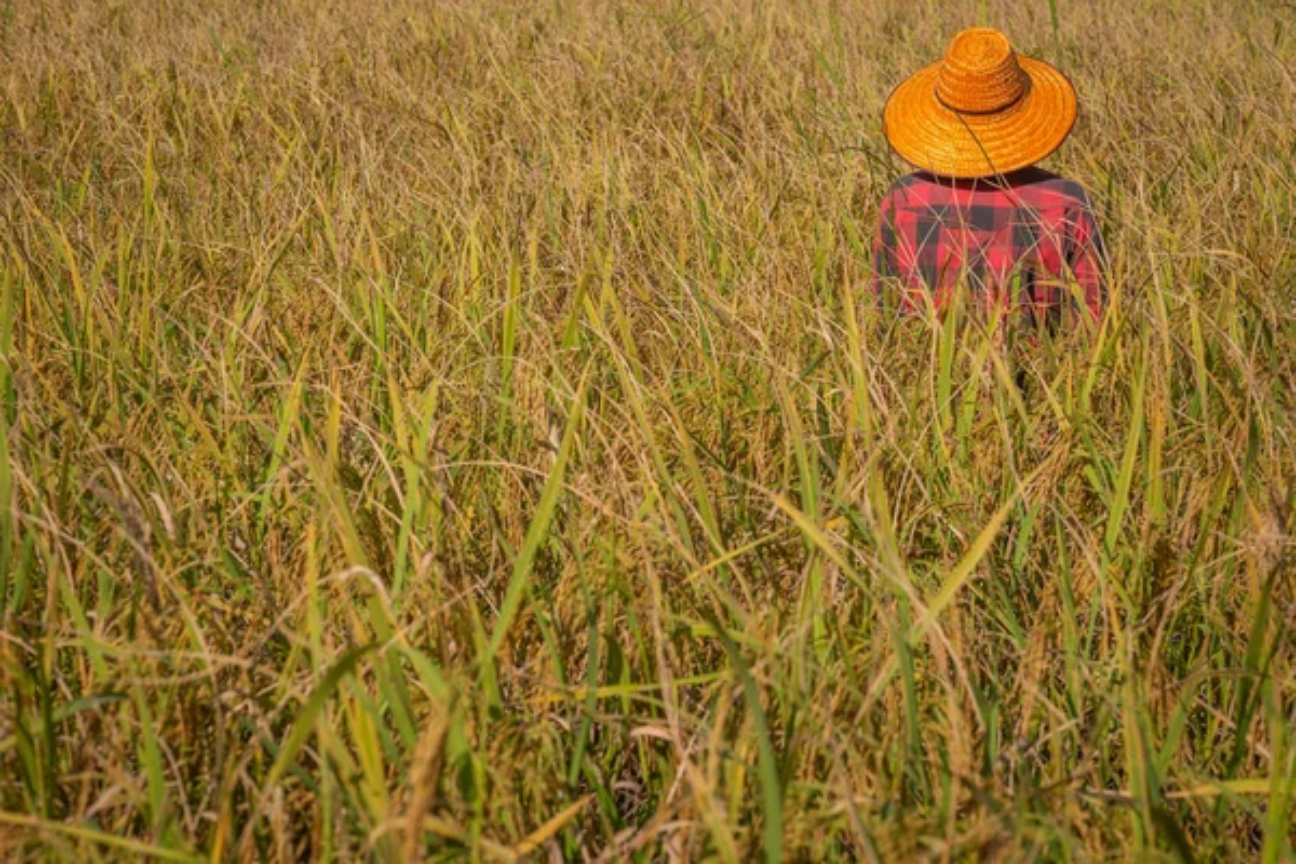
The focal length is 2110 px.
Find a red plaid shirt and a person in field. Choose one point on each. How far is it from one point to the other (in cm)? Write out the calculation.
Red plaid shirt: pixel (990, 240), depth: about 415.5 cm
Person in field: pixel (986, 189), depth: about 450.5 cm
Difference across the image: about 15.0 cm
Depth difference = 450.5 - 415.5 = 35.0 cm
Straight-line distance = sqrt(difference across the image^2 + depth difference^2) = sqrt(15.0^2 + 35.0^2) = 38.1 cm
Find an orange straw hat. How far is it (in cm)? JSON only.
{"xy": [979, 109], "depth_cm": 436.5}
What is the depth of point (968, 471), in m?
3.49
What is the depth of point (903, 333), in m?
3.96
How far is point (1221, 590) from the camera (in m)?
3.25
